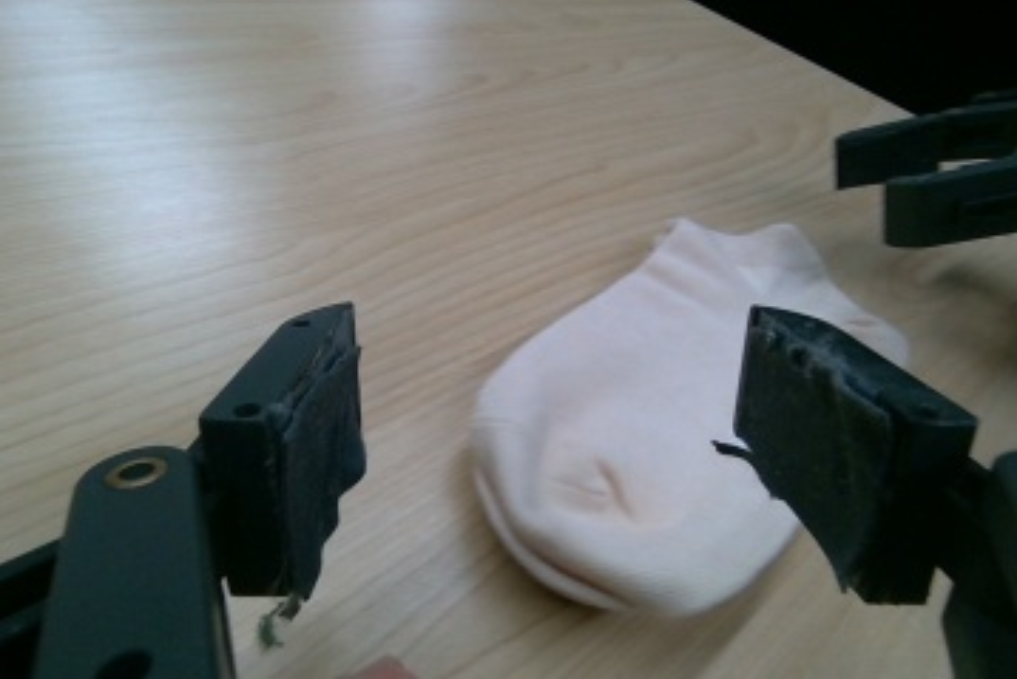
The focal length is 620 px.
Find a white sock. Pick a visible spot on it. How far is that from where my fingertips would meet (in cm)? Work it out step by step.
Where the fingertips would meet: at (541, 379), depth ≈ 11.4 cm
White sock: at (637, 518), depth ≈ 14.4 cm
Forward = object depth - fingertip depth = 14.4 - 11.4 = 3.0 cm
Right of the fingertips ≈ 2.5 cm
Down from the fingertips ≈ 3.5 cm
Distance = sqrt(forward^2 + right^2 + down^2) = sqrt(3.0^2 + 2.5^2 + 3.5^2) = 5.2 cm
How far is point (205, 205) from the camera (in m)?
0.208
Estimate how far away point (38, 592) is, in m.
0.062
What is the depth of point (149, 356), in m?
0.160
